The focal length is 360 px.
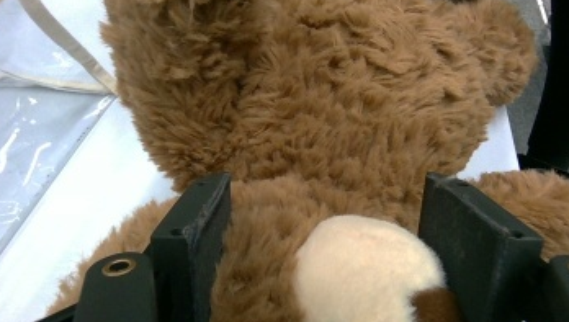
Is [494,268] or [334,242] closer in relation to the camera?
[494,268]

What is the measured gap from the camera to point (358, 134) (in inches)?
5.74

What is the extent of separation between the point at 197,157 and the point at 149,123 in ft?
0.08

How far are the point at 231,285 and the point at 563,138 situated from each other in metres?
0.48

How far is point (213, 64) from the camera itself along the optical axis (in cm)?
14.3

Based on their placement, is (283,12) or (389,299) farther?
(283,12)

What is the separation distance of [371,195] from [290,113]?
48 mm

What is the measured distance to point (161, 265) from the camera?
68 mm

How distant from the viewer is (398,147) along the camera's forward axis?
147mm

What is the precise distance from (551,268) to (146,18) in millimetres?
135

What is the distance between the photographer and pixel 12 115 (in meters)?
0.28

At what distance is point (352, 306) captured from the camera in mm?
77

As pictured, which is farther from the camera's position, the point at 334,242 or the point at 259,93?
the point at 259,93

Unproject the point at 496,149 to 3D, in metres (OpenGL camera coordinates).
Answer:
(0.135, 0.007, -0.222)

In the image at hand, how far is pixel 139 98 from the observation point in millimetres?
148

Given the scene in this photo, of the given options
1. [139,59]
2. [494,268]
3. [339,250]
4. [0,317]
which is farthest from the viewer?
[0,317]

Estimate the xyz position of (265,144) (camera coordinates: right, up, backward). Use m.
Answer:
(-0.008, 0.007, -0.152)

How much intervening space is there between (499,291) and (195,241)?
0.06m

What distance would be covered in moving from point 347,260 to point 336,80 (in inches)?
3.45

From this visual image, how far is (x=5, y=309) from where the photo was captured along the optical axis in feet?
0.62

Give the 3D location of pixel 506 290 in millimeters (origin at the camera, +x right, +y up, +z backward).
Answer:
(43, -25, -66)

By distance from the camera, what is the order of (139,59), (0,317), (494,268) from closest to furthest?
(494,268) → (139,59) → (0,317)

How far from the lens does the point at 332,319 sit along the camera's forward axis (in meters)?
0.08
